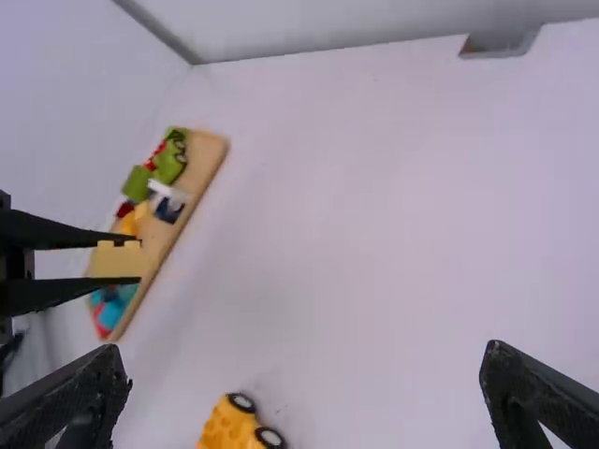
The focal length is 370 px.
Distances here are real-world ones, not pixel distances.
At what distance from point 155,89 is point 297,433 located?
31.55 inches

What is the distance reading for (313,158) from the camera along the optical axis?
0.438 meters

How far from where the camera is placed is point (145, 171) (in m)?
0.650

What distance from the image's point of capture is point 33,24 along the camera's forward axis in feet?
2.263

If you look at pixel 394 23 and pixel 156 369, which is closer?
pixel 394 23

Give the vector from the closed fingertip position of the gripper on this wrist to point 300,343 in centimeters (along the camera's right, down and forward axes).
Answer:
(-0.1, 7.0, 24.1)

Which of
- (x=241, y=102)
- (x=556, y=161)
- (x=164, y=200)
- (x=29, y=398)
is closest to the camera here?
(x=29, y=398)

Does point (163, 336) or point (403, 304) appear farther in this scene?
point (163, 336)

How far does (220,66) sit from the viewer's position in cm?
77.3

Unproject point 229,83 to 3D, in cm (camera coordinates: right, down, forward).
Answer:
(-13.6, -27.8, 70.0)

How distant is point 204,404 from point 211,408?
0.014 meters

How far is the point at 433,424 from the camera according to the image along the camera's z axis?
23.9 centimetres

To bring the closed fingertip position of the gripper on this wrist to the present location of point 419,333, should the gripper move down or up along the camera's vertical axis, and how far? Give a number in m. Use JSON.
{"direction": "down", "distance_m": 0.042}

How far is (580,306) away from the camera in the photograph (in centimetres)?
21.5

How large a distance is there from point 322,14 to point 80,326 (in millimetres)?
671

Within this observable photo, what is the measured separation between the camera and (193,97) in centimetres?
79.9

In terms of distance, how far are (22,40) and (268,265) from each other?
2.247 ft

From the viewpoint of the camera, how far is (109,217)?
2.631ft

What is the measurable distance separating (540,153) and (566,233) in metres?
0.066

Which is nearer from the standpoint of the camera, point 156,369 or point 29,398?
point 29,398

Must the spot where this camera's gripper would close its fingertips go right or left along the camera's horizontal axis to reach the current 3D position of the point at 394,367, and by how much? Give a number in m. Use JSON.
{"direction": "right", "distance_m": 0.069}

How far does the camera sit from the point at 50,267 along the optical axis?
2.575 ft

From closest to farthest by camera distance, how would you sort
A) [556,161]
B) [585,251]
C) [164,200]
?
[585,251], [556,161], [164,200]

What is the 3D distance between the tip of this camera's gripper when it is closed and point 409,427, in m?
0.197

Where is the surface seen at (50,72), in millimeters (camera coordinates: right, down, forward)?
(-497, -310, 720)

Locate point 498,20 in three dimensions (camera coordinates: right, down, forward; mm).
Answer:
(191, -202, 350)

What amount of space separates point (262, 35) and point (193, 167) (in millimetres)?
252
